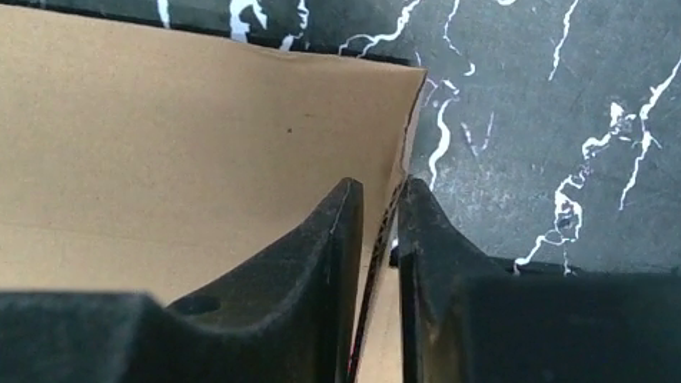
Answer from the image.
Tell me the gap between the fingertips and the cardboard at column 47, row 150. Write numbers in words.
nine centimetres

